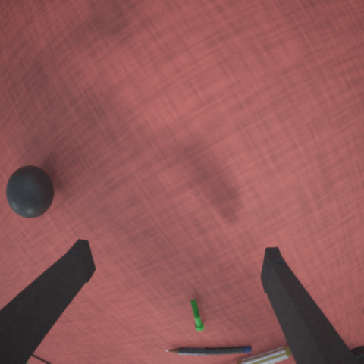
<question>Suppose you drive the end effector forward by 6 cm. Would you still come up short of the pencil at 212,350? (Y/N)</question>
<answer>N.</answer>
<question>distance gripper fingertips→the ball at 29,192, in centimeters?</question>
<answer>Looks like 11.5 cm.</answer>
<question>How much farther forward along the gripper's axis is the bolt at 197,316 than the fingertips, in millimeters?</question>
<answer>40 mm ahead.</answer>
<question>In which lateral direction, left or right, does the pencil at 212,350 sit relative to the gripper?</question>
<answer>Right, that's it.</answer>
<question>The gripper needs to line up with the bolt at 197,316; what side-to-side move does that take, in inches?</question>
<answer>0.4 in right.</answer>
